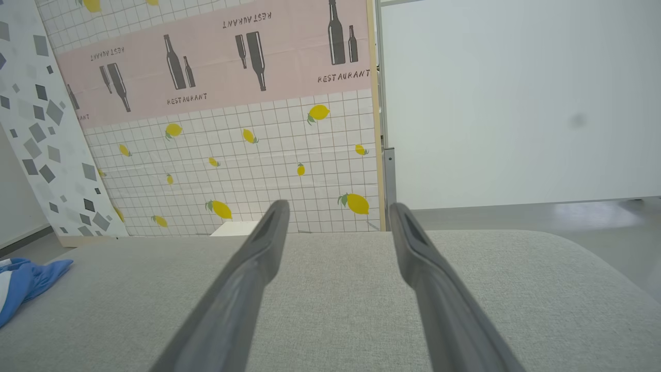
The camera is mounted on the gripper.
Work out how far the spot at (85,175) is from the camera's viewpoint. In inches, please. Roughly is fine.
About 47 in.
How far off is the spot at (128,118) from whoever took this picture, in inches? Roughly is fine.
It's roughly 41 in from the lens.
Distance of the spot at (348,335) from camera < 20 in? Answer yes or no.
yes
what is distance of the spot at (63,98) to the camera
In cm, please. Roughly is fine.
It's roughly 105 cm from the lens.
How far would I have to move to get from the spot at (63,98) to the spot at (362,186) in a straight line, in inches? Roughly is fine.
53 in or so.
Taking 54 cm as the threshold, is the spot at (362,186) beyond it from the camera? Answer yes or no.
yes
